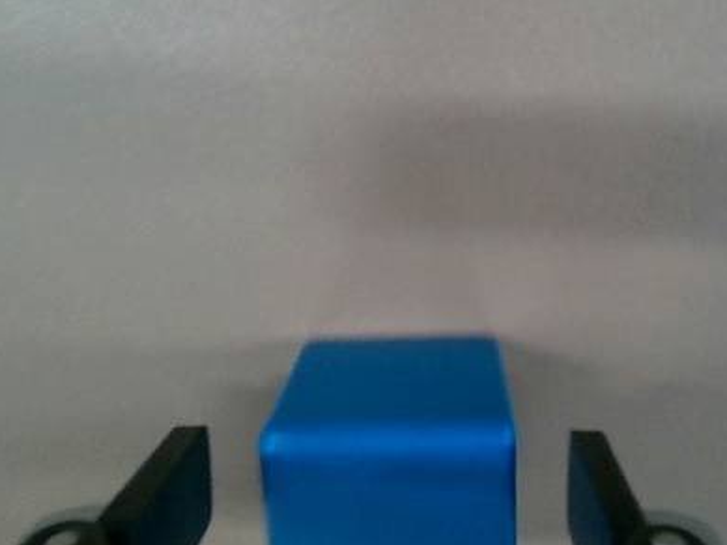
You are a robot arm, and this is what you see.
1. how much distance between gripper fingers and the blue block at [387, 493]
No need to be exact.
1 in
